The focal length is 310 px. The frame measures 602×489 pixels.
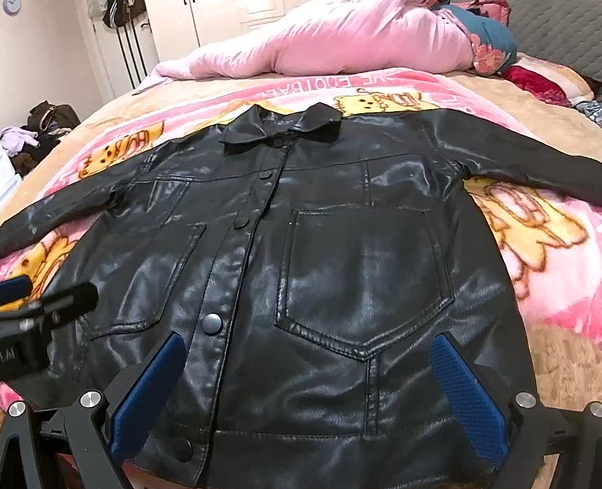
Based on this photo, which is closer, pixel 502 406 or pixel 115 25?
pixel 502 406

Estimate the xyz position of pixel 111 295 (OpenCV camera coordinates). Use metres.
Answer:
(-0.184, 0.048, 0.251)

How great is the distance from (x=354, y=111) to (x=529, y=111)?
48.7 cm

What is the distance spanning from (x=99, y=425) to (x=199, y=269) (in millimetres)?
209

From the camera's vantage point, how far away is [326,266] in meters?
0.242

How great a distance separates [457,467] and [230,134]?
0.509 m

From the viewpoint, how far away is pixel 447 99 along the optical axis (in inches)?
22.43

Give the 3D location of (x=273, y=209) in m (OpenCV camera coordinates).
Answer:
(-0.029, -0.037, 0.320)

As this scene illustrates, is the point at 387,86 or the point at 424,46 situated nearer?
the point at 387,86

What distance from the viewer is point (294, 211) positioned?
1.006ft

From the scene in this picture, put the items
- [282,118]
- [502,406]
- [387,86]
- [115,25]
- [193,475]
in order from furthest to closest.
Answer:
[115,25]
[387,86]
[282,118]
[193,475]
[502,406]

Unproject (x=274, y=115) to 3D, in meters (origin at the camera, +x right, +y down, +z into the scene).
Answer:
(-0.053, -0.253, 0.556)

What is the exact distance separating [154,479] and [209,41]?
2.967 meters

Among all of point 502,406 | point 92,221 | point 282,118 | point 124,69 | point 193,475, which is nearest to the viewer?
point 502,406

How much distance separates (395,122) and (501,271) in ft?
1.071

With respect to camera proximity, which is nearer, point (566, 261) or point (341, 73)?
point (566, 261)

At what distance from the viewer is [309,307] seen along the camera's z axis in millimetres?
218

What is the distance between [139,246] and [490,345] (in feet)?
1.102

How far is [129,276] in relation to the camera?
0.265m

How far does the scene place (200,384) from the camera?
0.189m

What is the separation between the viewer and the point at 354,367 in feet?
0.597

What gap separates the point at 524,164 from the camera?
0.301 meters

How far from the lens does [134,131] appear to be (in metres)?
0.695
